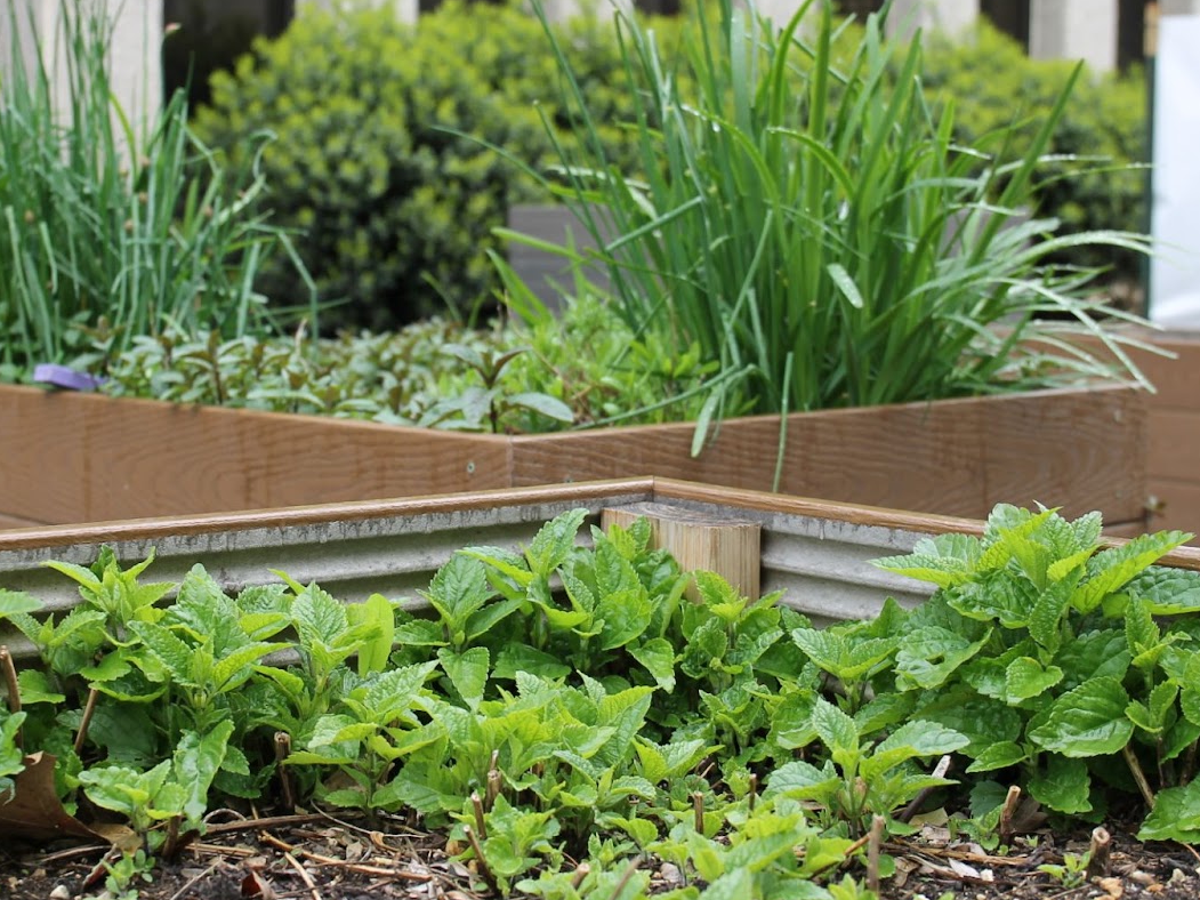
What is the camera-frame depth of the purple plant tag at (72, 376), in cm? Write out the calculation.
Edges: (32, 372), (102, 385)
Physical size across the view ≈ 13.2 cm
Apparent size = √((102 − 32)² + (385 − 372)²) = 71 px
Focal length ≈ 1810 px
Distance = focal length × physical size / apparent size = 1810 × 13.2 / 71 = 336.5 cm
